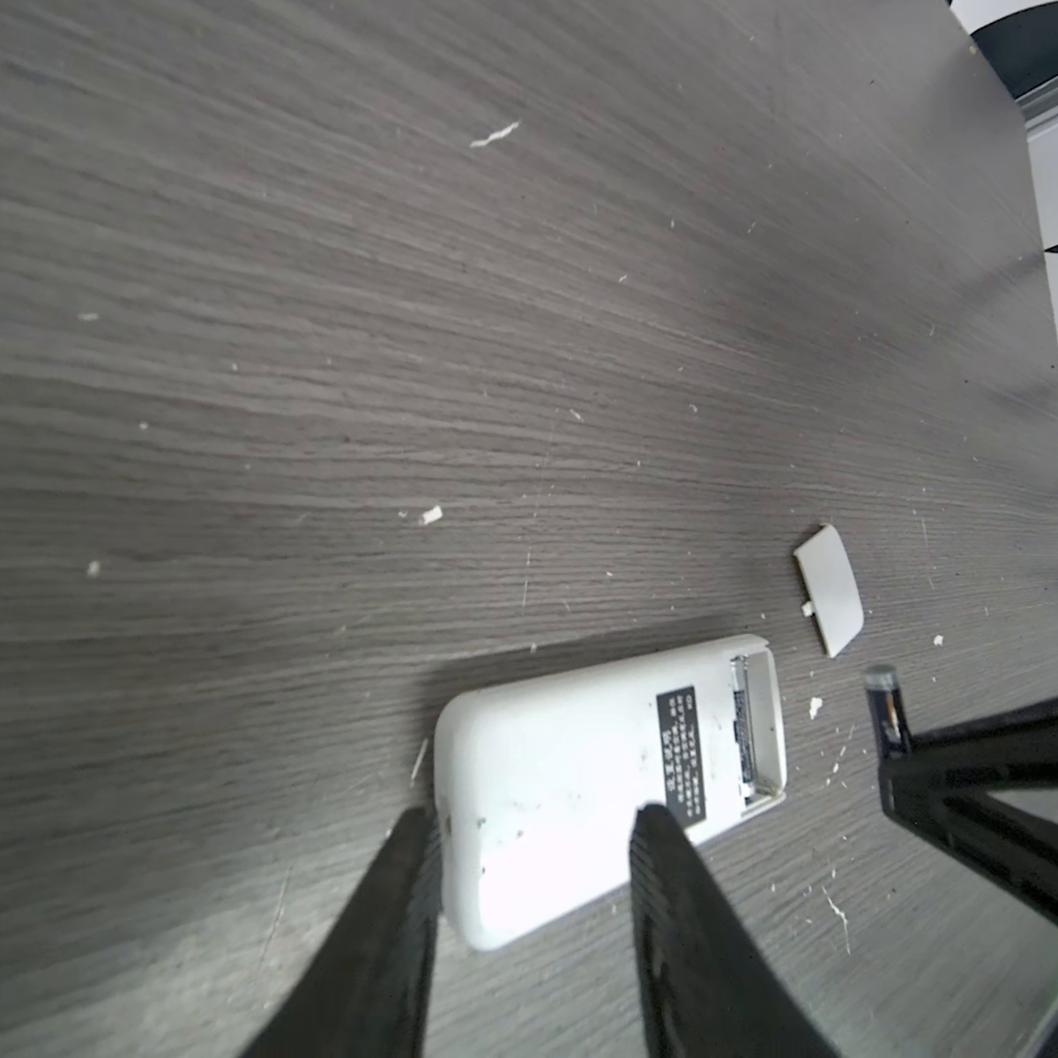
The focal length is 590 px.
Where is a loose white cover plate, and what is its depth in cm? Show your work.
Location: (828, 587)
Endpoints: (808, 534), (846, 647)
Size in pixels = √((846 - 808)² + (647 - 534)²) = 119 px
Real size ≈ 5.2 cm
Depth = focal length × real size / size in pixels = 590 × 5.2 / 119 = 25.8 cm
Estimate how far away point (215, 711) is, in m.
0.122
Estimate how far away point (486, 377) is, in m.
0.174
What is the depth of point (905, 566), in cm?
32.2
